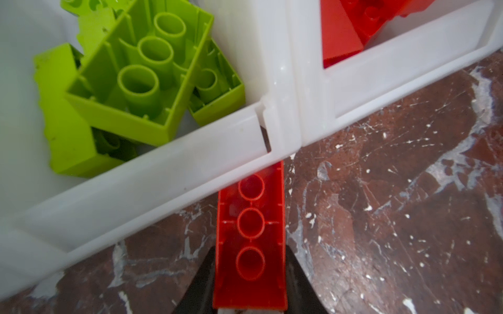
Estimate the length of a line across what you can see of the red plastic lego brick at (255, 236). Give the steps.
True size: about 3.1 cm
Edges: (216, 236), (285, 236)
Apparent size = 285 - 216 = 69 px
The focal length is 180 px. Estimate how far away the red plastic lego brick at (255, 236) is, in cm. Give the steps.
Depth = focal length * true size / apparent size = 180 * 3.1 / 69 = 8.1 cm
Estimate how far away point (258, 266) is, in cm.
7.9
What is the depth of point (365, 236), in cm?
10.0
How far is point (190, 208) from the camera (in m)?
0.10
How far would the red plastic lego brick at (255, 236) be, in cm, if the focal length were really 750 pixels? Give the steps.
Depth = focal length * true size / apparent size = 750 * 3.1 / 69 = 33.7 cm
